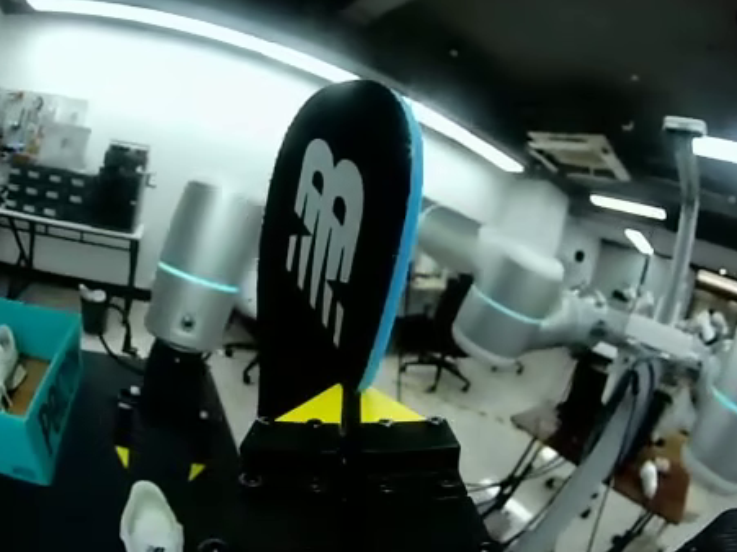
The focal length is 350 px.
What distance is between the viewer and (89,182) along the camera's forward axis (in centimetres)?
188.4

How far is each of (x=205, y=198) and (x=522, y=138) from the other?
4.500 m

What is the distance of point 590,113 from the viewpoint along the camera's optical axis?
9.398ft

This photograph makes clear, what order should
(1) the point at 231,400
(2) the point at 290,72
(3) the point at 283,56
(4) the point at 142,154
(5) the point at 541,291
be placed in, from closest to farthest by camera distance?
(5) the point at 541,291 → (1) the point at 231,400 → (4) the point at 142,154 → (3) the point at 283,56 → (2) the point at 290,72

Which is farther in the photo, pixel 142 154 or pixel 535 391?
pixel 535 391

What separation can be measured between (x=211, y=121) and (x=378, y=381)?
8.797ft

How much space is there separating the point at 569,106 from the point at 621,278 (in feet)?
13.995

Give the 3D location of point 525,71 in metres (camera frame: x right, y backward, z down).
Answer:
(1.680, -2.885, -2.112)

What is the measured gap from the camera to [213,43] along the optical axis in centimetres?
240.9

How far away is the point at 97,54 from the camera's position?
185.4 cm

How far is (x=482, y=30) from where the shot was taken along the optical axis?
2467 millimetres

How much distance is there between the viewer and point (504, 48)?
2.632 meters

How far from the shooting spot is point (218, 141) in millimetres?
2688

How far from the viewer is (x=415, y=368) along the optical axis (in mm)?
3218

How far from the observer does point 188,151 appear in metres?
2.571

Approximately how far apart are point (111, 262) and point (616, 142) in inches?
197.95

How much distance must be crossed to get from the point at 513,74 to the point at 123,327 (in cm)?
443.7

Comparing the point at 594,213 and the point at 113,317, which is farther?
the point at 594,213

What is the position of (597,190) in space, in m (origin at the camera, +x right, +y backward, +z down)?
(3.446, -4.236, -1.217)

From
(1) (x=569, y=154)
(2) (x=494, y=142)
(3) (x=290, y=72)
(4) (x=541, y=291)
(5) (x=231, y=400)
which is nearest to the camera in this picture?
(4) (x=541, y=291)

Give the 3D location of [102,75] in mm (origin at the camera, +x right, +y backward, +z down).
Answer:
(-2323, -1950, -1713)

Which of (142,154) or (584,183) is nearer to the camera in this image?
(142,154)

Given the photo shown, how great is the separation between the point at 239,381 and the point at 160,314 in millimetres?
2091
